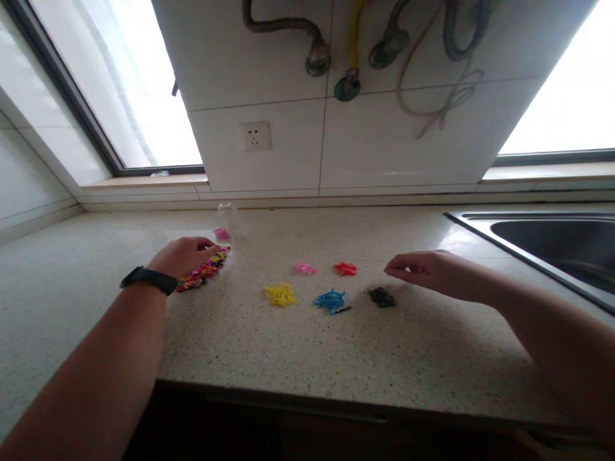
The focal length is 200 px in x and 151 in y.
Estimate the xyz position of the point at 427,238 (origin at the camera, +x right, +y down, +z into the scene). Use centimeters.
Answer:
(26.2, 2.3, 52.1)

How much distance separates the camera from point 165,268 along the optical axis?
262 mm

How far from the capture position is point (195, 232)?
19.94 inches

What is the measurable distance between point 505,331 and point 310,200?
530 mm

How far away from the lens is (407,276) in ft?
1.10

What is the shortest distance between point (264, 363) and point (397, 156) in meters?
0.67

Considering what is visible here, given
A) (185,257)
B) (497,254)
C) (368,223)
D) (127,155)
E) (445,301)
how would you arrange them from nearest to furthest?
(185,257), (445,301), (497,254), (368,223), (127,155)

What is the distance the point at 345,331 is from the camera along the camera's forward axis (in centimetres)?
28.5

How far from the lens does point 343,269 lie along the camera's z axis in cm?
39.0

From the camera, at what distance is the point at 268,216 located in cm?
61.7

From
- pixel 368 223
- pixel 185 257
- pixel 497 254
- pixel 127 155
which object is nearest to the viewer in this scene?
pixel 185 257

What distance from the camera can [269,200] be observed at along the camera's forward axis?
66.3 cm

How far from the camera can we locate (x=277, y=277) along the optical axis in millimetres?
368

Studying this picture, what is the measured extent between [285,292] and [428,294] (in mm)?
219

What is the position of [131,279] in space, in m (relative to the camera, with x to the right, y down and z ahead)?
(-0.241, 0.090, 0.233)

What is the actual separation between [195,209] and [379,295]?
66.4 centimetres

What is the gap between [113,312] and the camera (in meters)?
0.21

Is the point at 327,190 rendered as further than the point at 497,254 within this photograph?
Yes

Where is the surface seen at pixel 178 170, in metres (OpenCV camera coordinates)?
(-0.522, -0.322, 0.714)

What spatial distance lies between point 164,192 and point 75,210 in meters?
0.41

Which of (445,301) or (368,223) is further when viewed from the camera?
(368,223)

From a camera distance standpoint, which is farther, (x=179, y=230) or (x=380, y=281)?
(x=179, y=230)

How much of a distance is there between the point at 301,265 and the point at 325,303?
0.10 metres
